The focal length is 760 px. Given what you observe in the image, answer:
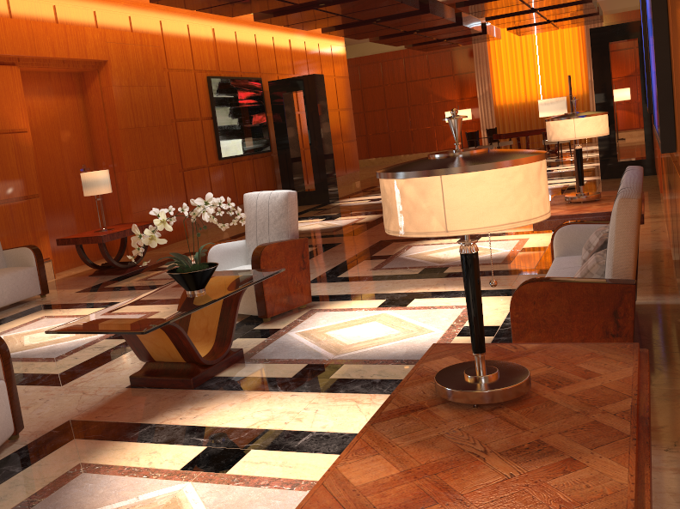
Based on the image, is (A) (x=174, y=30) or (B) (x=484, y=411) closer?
(B) (x=484, y=411)

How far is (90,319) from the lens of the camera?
14.4ft

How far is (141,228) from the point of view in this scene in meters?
9.29

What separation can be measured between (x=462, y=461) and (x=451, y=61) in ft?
79.7

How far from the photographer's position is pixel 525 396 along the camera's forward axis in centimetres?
214

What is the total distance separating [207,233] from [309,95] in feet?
12.4

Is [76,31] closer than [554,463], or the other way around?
[554,463]

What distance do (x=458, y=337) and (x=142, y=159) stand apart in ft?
23.9

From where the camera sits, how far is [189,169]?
487 inches

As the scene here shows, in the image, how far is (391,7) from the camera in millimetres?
12599

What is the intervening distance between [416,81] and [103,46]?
16.5 metres

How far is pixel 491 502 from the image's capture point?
5.22 feet

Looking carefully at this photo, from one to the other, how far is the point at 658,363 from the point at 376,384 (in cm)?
146

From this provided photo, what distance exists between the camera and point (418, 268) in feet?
23.9

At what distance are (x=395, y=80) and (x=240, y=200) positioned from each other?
13283mm

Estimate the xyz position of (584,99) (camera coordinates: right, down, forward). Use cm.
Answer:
(746, -477, 2355)

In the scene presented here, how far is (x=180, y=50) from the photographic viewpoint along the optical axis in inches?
482

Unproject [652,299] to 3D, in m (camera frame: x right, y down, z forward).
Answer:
(2.11, 0.30, 5.25)

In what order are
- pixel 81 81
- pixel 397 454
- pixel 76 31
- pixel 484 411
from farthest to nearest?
pixel 81 81
pixel 76 31
pixel 484 411
pixel 397 454

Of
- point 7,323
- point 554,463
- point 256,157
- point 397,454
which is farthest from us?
point 256,157

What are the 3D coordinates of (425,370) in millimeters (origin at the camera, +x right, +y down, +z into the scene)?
(271, 370, 2458)

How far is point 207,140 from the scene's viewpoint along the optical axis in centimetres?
1288

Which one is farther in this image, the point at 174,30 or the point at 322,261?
the point at 174,30
